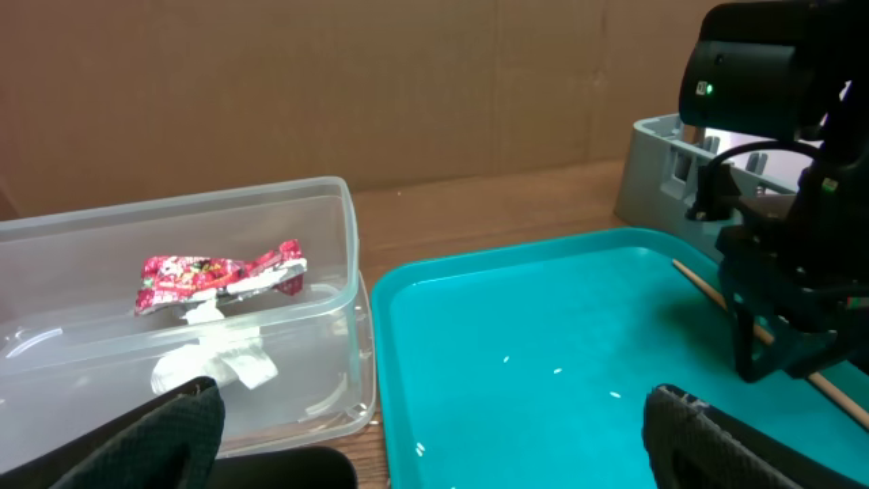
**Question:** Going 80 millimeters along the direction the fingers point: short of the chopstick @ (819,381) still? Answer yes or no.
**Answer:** Yes

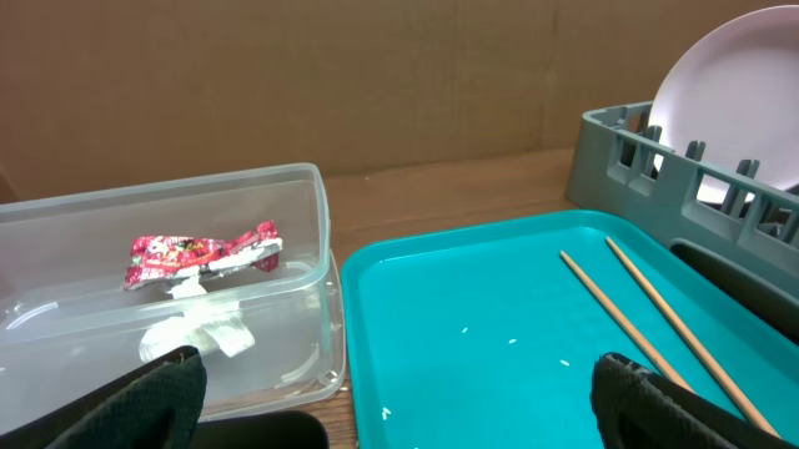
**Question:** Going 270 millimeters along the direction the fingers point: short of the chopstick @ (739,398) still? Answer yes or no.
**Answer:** No

